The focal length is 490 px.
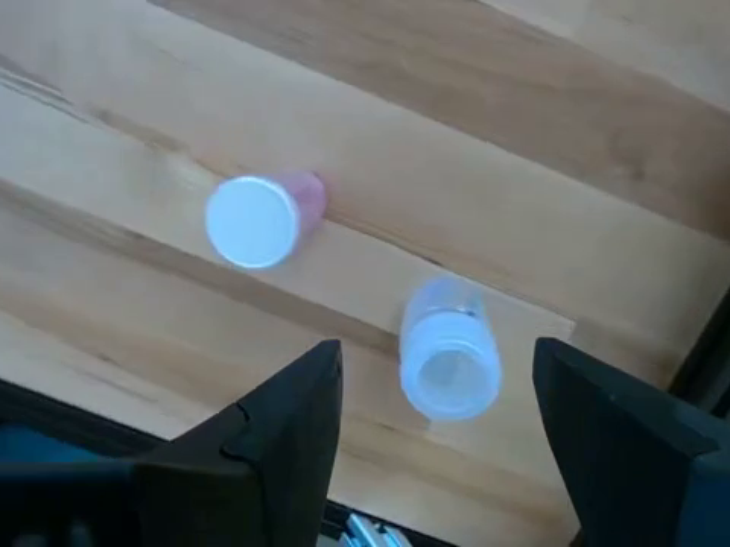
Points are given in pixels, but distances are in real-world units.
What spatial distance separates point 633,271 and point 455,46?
11.7 cm

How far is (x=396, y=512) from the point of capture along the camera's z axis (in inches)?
9.65

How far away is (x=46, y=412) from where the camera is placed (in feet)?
0.803

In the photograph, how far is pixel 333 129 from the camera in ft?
0.645

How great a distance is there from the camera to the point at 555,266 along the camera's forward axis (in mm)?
203

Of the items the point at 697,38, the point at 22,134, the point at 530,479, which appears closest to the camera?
the point at 697,38

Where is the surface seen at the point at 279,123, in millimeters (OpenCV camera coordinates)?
(-34, -59, 198)

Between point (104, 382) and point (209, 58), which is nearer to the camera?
point (209, 58)

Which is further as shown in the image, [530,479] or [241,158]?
[530,479]

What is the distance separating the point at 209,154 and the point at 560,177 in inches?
5.59

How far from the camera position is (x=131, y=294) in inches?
8.85

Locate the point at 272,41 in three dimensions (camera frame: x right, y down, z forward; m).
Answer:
(-0.035, -0.088, 0.190)

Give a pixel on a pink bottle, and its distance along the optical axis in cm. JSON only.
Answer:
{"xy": [263, 221], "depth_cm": 14.4}

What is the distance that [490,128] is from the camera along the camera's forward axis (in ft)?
0.625

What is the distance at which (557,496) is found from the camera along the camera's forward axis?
0.768 ft

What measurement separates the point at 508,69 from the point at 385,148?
55 millimetres

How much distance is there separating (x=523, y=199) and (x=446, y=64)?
61 millimetres

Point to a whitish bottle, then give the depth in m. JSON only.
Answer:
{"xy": [449, 357], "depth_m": 0.148}

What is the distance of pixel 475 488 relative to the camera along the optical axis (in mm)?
237
